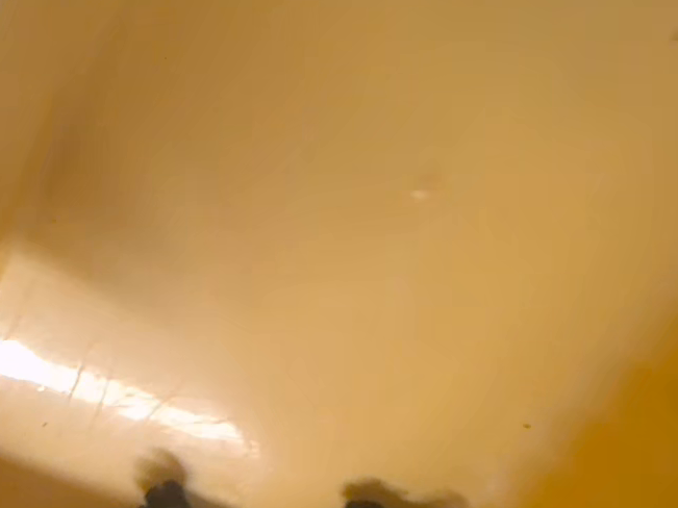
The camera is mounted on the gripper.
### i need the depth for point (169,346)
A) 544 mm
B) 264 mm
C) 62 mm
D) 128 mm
D) 128 mm

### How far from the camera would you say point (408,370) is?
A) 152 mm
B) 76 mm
A) 152 mm

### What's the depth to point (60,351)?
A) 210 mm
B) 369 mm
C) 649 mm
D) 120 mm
D) 120 mm

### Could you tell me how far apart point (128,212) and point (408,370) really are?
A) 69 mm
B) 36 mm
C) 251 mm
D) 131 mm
A) 69 mm

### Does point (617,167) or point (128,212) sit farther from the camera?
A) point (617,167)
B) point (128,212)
A) point (617,167)

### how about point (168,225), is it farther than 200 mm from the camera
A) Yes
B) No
B) No

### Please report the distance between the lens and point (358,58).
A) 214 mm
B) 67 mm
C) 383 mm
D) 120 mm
D) 120 mm

